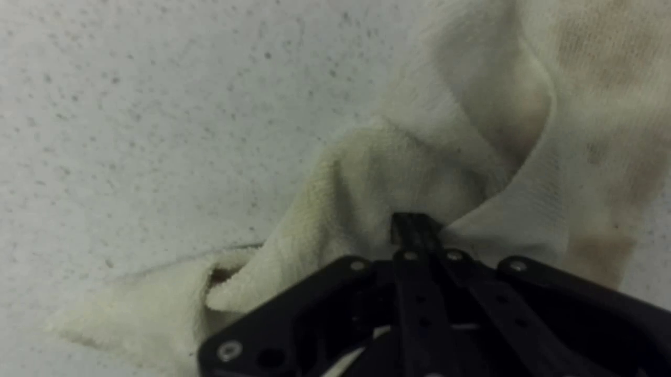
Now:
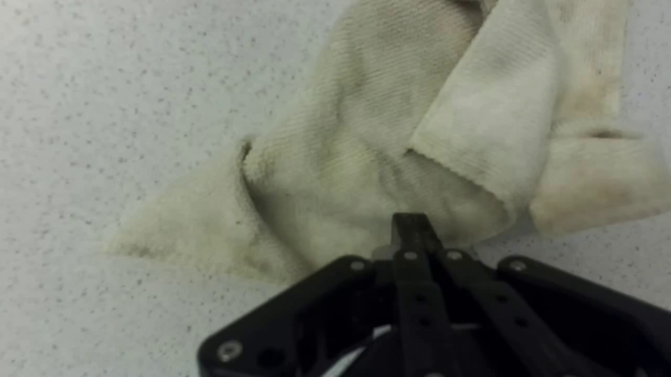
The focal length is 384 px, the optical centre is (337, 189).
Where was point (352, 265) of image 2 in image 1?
on the gripper
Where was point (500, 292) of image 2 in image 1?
on the gripper
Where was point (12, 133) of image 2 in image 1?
out of view
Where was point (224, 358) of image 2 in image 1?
on the gripper
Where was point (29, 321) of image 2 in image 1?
out of view
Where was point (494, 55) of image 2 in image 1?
out of view
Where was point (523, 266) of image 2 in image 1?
on the gripper
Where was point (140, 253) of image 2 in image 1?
moved
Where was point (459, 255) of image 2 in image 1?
on the gripper
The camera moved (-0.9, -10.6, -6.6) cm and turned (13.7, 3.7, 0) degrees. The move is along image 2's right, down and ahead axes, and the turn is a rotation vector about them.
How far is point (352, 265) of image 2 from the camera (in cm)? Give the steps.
In image 1: it moves with the camera, so can't triangulate
Estimated depth ~ 11.9 cm
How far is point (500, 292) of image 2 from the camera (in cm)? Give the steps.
In image 1: it moves with the camera, so can't triangulate
Estimated depth ~ 10.0 cm
